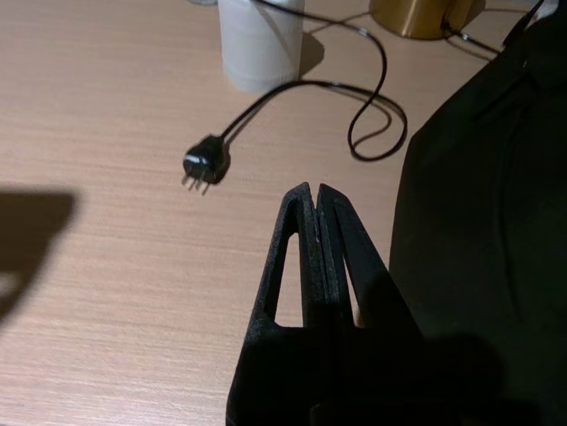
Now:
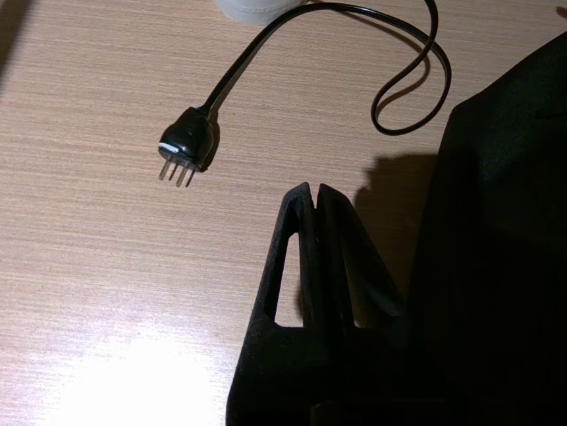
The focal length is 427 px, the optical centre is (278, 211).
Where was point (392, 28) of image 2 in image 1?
[362, 96]
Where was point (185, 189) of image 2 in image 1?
[201, 197]
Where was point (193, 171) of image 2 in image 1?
[208, 183]
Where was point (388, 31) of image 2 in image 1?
[358, 98]
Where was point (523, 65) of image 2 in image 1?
[454, 98]
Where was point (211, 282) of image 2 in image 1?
[220, 264]
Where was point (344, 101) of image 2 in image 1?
[328, 140]
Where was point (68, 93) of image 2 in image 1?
[114, 133]
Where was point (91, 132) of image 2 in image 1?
[129, 158]
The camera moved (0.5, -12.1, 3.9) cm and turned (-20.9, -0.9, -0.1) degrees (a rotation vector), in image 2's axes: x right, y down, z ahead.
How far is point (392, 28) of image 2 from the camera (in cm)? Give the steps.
In image 1: (362, 96)
Lens distortion: small
With the camera's turn undone = (362, 96) rotated by (20.9, 0.9, 0.1) degrees = (386, -100)
Disparity in y = -100 − 28 = -128 px
Pixels from centre = -100 − 211 = -311 px
Depth = (focal length × move down − pixels from centre × move ahead) / disparity = (427 × (-12.1) − (-311) × 3.9) / (-128) = (-5166.7 − (-1212.9)) / (-128) = -3953.8 / (-128) = 30.9 cm
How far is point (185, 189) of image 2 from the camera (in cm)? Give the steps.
In image 1: (201, 197)
Lens distortion: small
With the camera's turn undone = (201, 197) rotated by (20.9, 0.9, 0.1) degrees = (202, 32)
Disparity in y = 32 − 189 = -157 px
Pixels from centre = 32 − 211 = -179 px
Depth = (focal length × move down − pixels from centre × move ahead) / disparity = (427 × (-12.1) − (-179) × 3.9) / (-157) = (-5166.7 − (-698.1)) / (-157) = -4468.6 / (-157) = 28.5 cm
